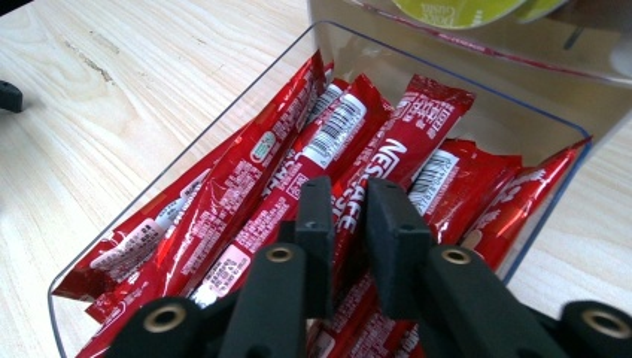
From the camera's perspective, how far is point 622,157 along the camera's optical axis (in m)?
0.189

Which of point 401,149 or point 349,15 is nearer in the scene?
point 401,149

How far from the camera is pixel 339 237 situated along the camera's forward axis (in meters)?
0.086

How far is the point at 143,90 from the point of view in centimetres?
26.2

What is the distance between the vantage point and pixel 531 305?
15.4cm

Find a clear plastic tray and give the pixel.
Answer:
(455, 73)

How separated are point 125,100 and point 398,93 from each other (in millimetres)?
220

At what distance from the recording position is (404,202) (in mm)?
79

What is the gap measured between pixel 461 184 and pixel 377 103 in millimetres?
53

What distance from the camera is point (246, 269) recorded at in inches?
4.59

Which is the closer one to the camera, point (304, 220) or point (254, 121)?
point (304, 220)

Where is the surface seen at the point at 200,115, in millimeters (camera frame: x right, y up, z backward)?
(-85, 47, -240)

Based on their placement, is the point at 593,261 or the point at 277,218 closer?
the point at 277,218

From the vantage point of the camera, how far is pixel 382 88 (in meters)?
0.153

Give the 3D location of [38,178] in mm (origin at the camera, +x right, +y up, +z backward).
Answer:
(-195, 0, -226)

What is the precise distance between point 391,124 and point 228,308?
8.8cm

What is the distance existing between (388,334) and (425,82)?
0.307ft

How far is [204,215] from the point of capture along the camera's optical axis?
0.117 meters
